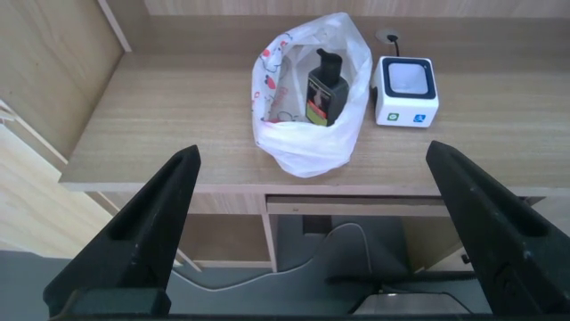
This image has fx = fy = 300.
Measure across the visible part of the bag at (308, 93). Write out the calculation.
Physical size ≈ 19.7 cm
Opposite edges: (252, 91), (368, 97)
Size in the image = √((368 - 252)² + (97 - 91)²) = 116 px
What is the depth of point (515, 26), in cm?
71.0
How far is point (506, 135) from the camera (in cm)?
52.3
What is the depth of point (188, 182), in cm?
11.8
